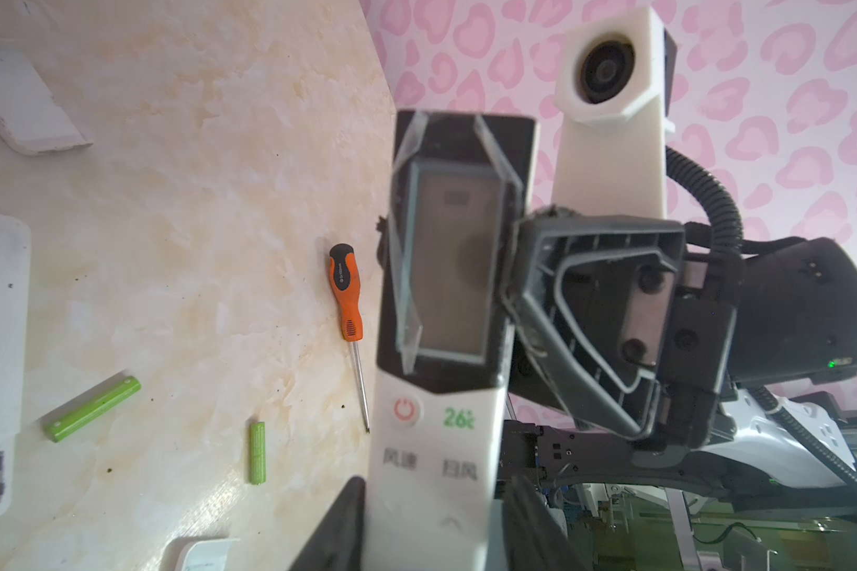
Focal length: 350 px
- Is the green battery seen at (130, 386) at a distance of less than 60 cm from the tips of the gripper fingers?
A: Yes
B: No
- A
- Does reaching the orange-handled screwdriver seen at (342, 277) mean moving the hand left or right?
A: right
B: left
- B
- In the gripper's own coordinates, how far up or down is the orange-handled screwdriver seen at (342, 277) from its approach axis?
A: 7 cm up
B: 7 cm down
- B
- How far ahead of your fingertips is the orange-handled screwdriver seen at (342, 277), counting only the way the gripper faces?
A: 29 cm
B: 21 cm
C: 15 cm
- A
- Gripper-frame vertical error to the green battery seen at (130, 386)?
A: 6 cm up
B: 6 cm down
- B
